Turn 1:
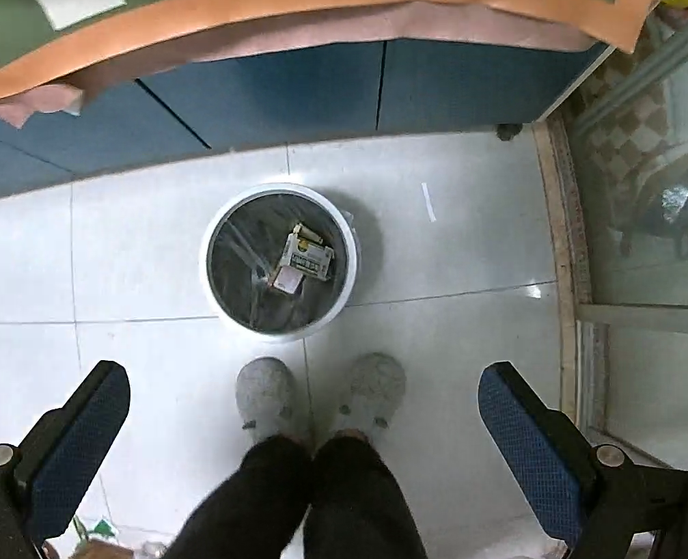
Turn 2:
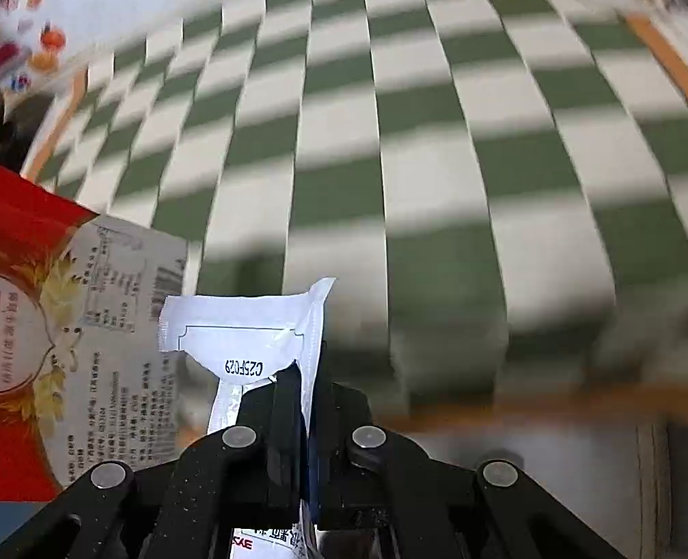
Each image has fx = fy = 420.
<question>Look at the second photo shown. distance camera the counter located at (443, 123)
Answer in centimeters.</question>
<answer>33.3</answer>
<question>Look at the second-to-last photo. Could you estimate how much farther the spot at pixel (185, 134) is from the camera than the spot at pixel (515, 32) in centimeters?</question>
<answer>39.0</answer>
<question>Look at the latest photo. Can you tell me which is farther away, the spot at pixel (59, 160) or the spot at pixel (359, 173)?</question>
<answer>spot at pixel (59, 160)</answer>
